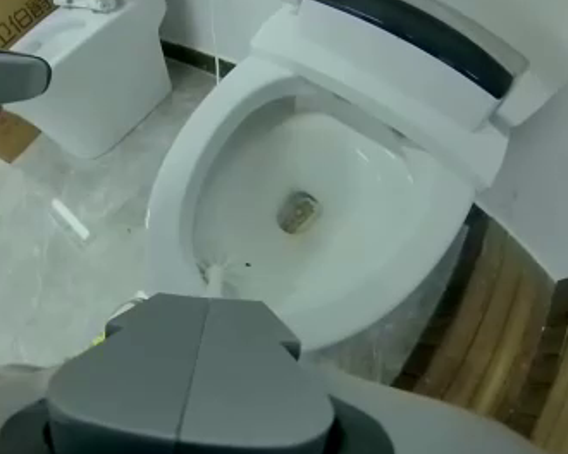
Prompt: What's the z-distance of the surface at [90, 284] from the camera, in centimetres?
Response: The depth is 60.4 centimetres.

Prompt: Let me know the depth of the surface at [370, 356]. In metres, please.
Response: Around 0.653 metres.

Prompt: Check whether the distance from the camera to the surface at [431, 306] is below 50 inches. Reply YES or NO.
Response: YES

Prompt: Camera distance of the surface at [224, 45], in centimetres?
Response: Looks like 75.8 centimetres.

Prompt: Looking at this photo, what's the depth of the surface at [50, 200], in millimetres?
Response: 665 millimetres from the camera.

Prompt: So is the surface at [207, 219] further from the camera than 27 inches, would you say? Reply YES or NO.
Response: NO

